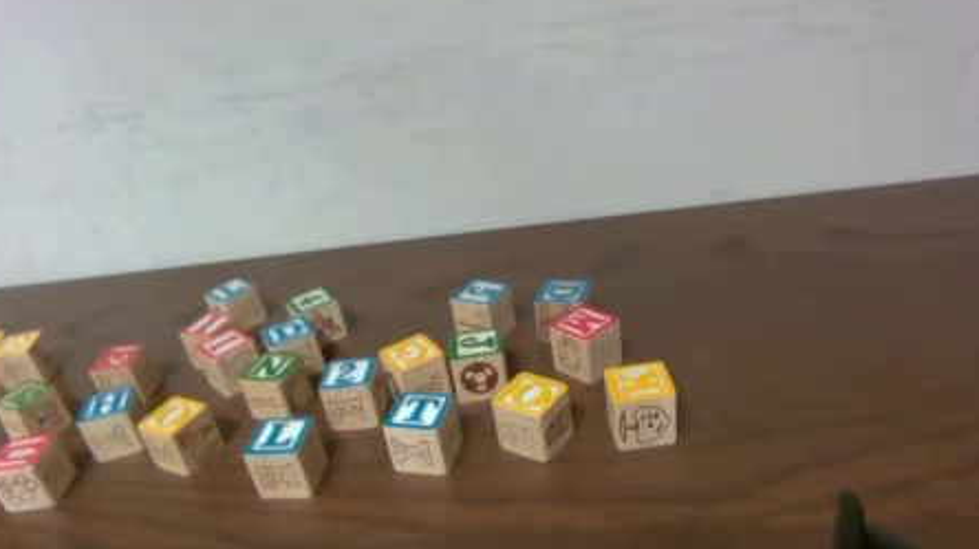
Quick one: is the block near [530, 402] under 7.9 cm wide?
Yes.
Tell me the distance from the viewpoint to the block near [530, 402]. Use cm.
Roughly 35.6 cm.
